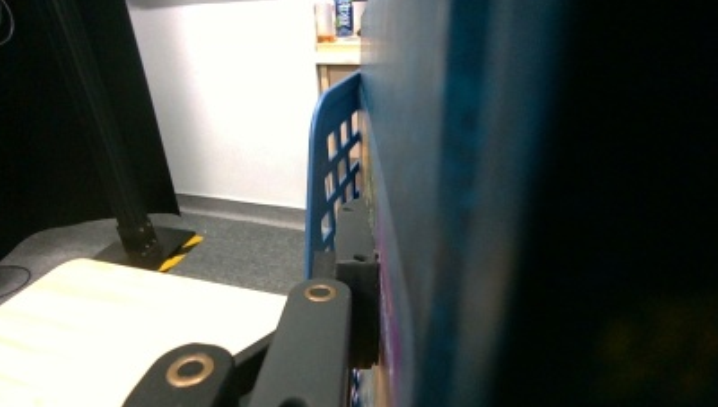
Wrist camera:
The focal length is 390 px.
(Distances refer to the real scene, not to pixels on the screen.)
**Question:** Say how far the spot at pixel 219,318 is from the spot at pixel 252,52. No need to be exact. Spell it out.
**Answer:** one hundred eighteen centimetres

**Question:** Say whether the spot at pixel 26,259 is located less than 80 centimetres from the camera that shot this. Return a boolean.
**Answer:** false

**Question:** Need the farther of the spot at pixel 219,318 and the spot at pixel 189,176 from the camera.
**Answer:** the spot at pixel 189,176

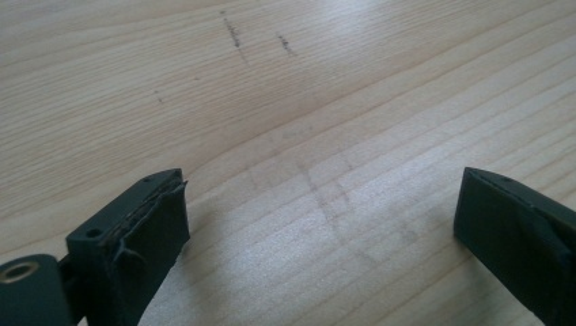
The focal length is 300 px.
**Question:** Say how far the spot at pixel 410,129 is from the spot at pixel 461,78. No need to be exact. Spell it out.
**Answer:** four centimetres

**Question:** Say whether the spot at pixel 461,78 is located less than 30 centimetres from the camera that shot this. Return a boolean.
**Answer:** true

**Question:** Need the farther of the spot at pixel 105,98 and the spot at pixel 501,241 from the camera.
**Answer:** the spot at pixel 105,98

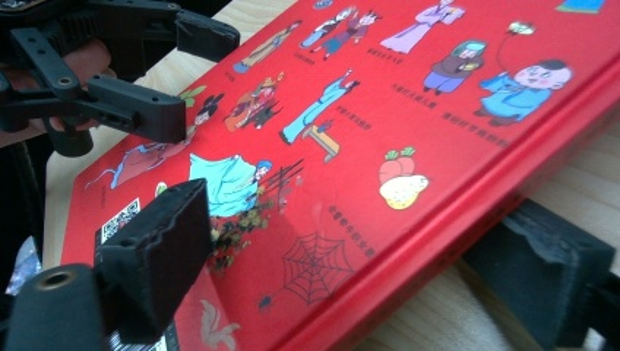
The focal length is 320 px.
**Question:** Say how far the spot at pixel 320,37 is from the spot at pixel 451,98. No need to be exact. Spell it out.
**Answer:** nine centimetres

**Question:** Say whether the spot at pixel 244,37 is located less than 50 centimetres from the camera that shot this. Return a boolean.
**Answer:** true

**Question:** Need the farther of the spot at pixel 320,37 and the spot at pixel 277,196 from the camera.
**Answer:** the spot at pixel 320,37

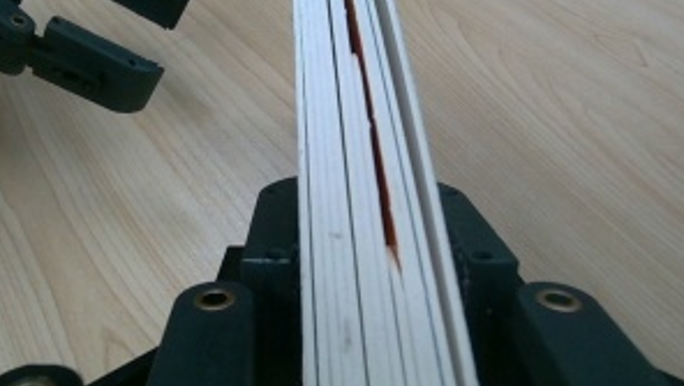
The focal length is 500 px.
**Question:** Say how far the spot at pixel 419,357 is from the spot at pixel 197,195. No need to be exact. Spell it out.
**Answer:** seventeen centimetres

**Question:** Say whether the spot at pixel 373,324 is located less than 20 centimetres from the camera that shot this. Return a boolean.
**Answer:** true

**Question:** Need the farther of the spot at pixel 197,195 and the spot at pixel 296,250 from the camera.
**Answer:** the spot at pixel 197,195

